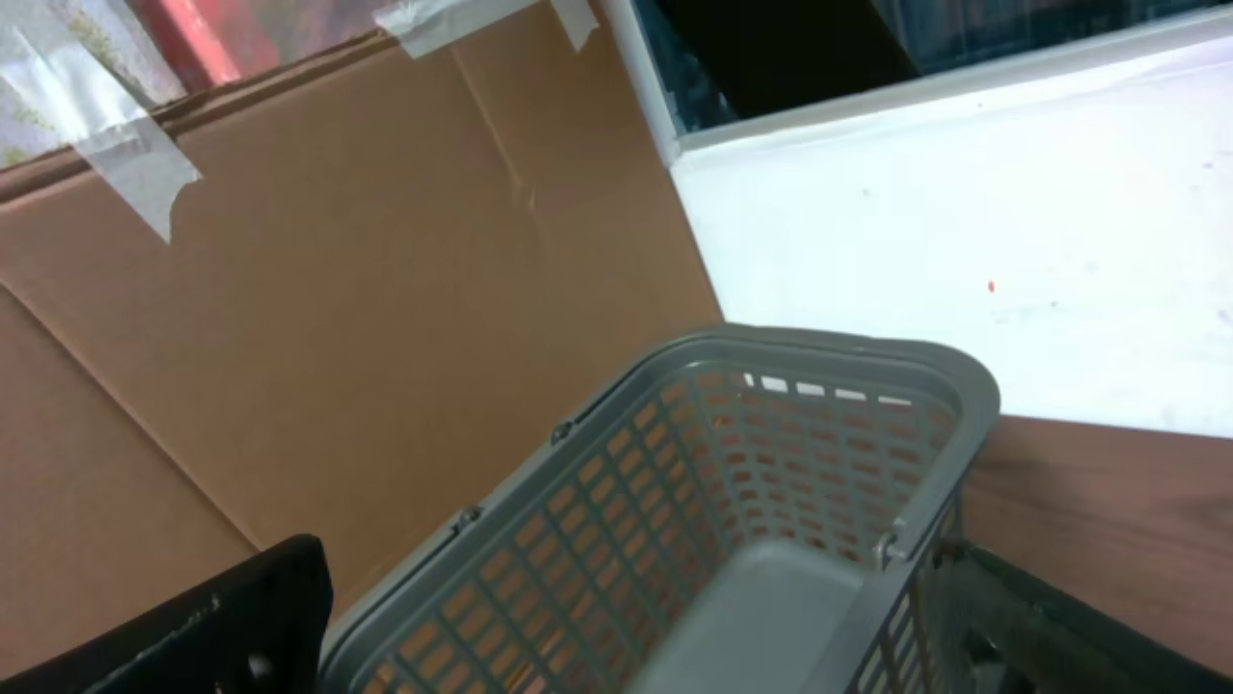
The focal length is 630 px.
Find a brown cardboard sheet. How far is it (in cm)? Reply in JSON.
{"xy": [426, 266], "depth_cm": 56.9}
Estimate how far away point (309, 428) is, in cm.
50.6
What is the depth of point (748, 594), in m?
0.604
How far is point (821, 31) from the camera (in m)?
0.636
